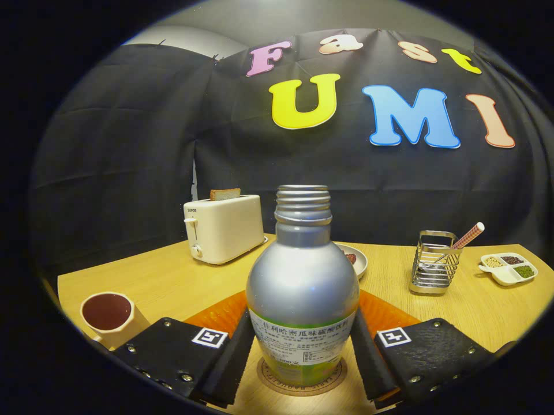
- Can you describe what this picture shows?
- A gripper is around a silver bottle on a wooden table, with a toaster, a cup and other kitchen items nearby and colorful letters on a black curtain behind.
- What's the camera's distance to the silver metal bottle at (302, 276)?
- 8.1cm.
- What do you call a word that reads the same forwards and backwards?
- A palindrome.
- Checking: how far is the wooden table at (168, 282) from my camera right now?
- 32.3cm.
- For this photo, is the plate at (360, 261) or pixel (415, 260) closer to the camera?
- Pixel (415, 260).
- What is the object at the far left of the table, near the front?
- It is a cream cup with a dark reddish inside.
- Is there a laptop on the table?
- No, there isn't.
